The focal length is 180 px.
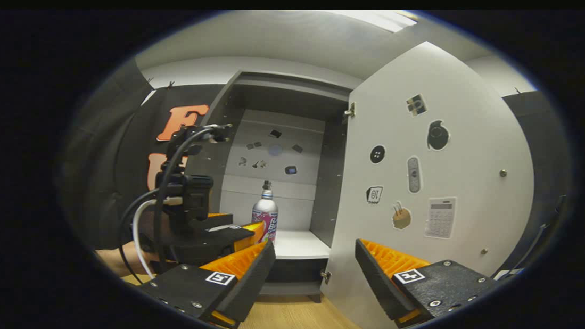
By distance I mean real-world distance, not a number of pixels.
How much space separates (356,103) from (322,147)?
33.7cm

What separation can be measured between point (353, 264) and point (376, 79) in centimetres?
49.2

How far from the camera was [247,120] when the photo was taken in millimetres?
733

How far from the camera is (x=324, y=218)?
0.549 meters

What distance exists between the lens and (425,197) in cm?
16.2

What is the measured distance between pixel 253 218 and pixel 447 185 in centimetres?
44.4

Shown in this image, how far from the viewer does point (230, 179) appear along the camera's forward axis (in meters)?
0.681

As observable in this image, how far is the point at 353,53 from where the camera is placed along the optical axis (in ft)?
5.357

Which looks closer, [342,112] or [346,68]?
[342,112]

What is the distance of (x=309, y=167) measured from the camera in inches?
29.50

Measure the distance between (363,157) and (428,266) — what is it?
12.44 inches

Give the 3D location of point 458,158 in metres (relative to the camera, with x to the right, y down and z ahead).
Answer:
(0.183, -0.013, 0.122)

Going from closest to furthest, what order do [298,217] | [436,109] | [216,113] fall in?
[436,109], [216,113], [298,217]

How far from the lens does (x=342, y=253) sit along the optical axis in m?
0.344

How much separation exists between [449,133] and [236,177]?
2.308 ft

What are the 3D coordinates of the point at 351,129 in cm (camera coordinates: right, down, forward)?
(15.9, -11.3, 43.6)

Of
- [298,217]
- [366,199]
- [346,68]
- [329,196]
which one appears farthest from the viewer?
[346,68]

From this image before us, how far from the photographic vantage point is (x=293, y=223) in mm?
693

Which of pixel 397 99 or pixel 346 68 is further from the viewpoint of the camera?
pixel 346 68

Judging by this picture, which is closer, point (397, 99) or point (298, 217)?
point (397, 99)

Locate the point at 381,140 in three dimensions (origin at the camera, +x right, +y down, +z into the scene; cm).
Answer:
(16.8, -5.5, 28.7)

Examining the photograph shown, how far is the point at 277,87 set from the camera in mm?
483

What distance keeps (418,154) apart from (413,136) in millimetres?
35
